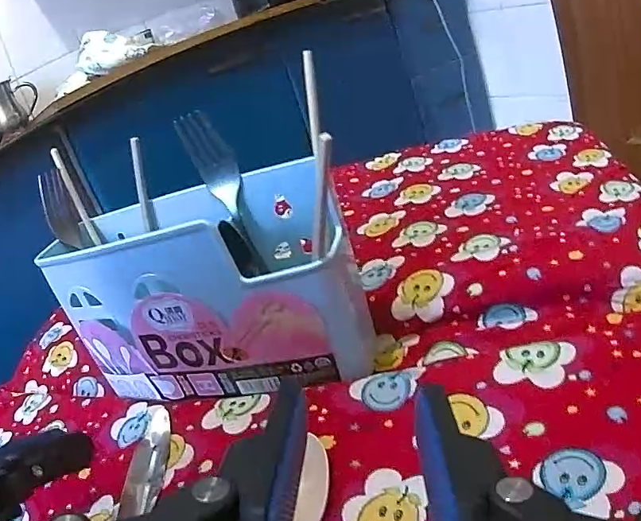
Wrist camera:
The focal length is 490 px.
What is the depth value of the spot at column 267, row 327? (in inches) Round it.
about 10 in
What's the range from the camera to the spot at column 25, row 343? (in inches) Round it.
about 27 in
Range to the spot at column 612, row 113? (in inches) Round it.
about 47 in
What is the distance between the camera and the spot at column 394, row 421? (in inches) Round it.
about 9 in
